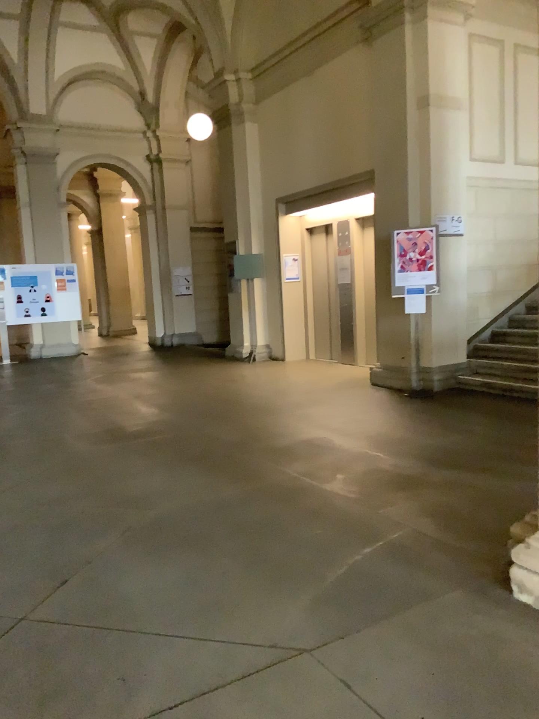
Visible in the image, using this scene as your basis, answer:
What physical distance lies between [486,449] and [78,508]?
276cm

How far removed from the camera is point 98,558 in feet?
9.29

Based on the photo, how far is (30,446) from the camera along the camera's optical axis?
4.91 metres

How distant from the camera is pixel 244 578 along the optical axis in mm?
2586

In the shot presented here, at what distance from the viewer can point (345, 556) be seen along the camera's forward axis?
2754 mm

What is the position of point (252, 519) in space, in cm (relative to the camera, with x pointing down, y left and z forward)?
(91, 8, 323)

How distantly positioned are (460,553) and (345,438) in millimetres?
2054

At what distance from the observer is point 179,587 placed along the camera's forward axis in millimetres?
2535

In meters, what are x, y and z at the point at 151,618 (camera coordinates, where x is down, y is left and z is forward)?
(1.03, 0.45, 2.31)

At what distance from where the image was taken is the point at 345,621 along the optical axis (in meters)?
2.23

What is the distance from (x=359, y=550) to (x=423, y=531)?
0.39 m

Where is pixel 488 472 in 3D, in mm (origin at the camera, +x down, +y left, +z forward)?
(758, -1389, 3762)

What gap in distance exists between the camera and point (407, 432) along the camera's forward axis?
4.79m

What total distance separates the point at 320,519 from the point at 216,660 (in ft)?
4.11

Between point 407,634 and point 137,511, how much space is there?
1.81m

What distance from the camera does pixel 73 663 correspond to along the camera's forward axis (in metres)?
2.05

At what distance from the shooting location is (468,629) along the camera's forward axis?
2.13 metres
